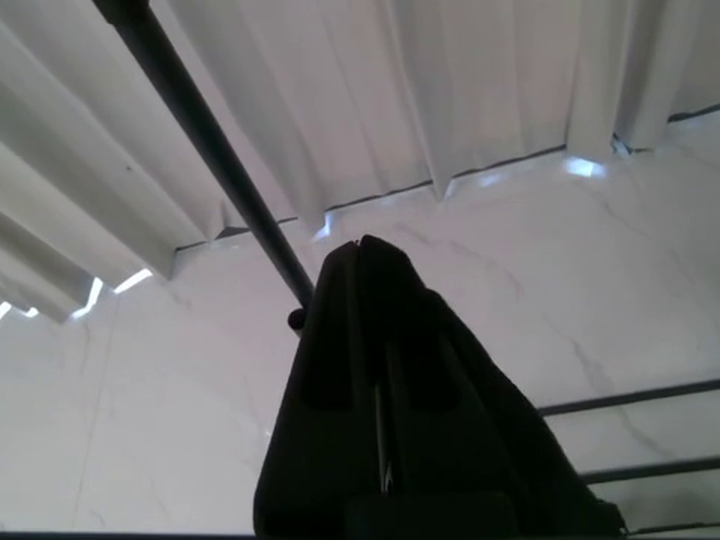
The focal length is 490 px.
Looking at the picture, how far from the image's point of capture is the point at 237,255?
1.546 m

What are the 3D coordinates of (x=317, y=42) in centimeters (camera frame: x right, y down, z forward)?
(-9.5, -50.3, 107.4)

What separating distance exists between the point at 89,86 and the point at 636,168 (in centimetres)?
141.0

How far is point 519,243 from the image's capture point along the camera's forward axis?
4.366 feet

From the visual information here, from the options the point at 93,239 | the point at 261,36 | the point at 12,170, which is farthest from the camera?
the point at 93,239

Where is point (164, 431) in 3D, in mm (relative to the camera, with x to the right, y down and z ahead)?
(-533, 441, 1284)

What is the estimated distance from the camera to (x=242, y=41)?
3.392ft

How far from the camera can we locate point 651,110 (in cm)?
127.8

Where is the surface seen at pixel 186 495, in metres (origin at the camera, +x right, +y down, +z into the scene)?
(-0.432, 0.565, 1.178)

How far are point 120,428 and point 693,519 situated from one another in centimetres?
134.5

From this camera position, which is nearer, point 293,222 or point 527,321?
point 527,321

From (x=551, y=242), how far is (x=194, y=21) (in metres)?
1.001

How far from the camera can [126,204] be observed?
1.428 m

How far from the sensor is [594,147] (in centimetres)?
136.3

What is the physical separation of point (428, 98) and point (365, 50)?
21.4cm

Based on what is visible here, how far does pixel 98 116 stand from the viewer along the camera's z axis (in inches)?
45.59

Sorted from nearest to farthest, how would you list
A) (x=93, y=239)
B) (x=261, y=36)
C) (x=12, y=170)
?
(x=261, y=36)
(x=12, y=170)
(x=93, y=239)

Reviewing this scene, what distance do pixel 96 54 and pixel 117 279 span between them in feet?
2.585

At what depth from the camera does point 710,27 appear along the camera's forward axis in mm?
1171

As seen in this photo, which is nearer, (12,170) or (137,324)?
(12,170)

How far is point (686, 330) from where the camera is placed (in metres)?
1.120

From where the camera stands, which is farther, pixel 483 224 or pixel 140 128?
pixel 483 224

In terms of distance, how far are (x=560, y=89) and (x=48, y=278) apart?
5.195ft
